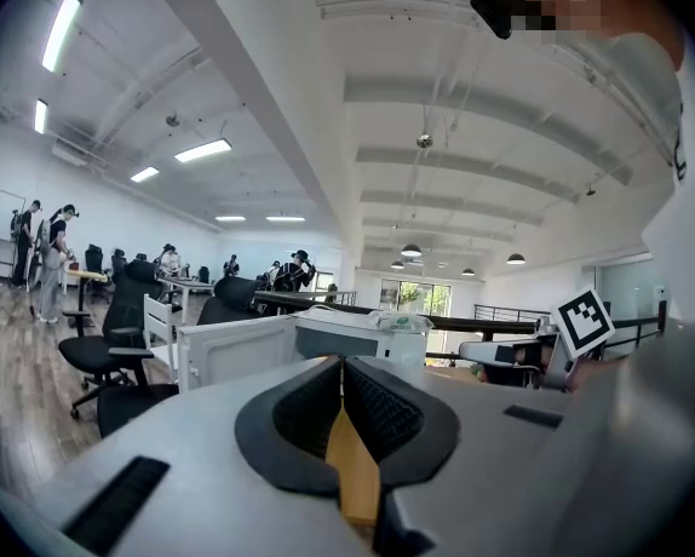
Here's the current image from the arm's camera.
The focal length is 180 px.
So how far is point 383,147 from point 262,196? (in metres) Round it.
Approximately 4.0 m
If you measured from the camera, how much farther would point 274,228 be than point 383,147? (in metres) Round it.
Approximately 2.5 m
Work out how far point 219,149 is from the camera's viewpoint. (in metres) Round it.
Approximately 2.0 m
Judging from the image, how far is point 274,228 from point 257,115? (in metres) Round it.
Approximately 4.9 m
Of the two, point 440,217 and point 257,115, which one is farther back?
Point 440,217
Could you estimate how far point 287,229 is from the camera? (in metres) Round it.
Approximately 5.4 m
